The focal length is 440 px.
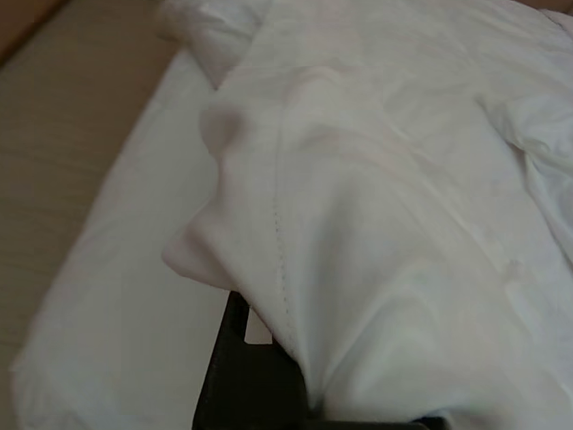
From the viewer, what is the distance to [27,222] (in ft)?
3.715

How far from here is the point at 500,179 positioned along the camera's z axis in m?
0.789

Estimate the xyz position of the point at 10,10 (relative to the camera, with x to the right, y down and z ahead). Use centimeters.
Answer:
(-98.3, -73.0, 151.7)

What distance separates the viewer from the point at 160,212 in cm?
56.8

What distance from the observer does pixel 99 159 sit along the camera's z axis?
135.8 cm

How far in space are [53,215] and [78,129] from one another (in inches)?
14.71

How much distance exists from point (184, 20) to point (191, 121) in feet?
0.924

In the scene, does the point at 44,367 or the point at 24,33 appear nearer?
the point at 44,367

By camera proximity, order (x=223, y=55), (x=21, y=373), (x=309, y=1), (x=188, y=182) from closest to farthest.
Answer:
(x=21, y=373) → (x=188, y=182) → (x=223, y=55) → (x=309, y=1)

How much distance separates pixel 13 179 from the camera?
1.208 metres

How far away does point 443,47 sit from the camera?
113.9 centimetres

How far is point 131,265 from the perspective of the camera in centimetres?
50.3

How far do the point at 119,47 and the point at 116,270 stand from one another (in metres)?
1.578

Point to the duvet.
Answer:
(395, 204)

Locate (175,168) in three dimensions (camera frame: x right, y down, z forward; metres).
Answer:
(-0.162, -0.067, 0.635)

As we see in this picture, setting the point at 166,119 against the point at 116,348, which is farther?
the point at 166,119

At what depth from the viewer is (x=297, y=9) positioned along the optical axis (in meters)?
0.958

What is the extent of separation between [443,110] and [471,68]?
0.884 ft
